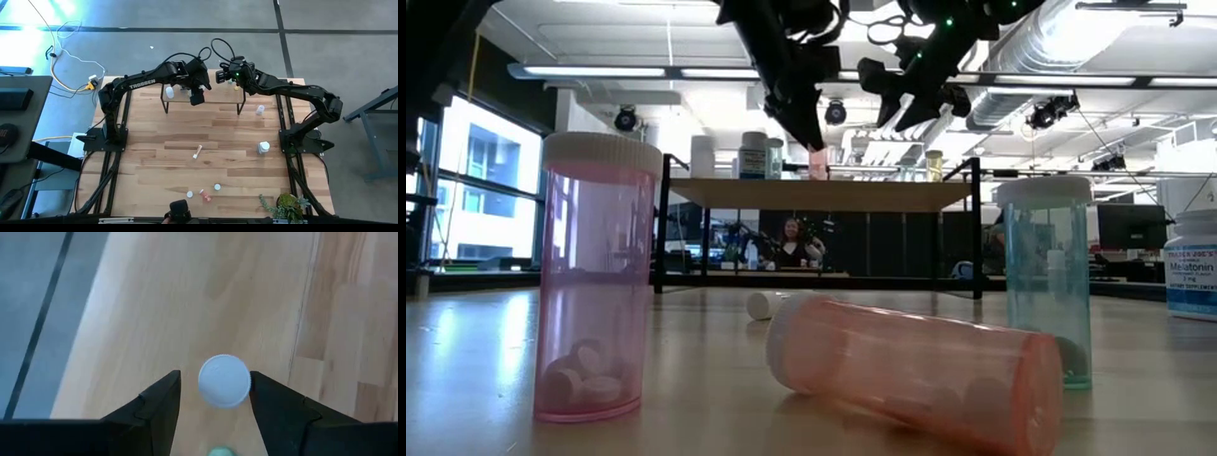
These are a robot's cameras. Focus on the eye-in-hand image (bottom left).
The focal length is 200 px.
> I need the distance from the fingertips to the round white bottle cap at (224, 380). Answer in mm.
10
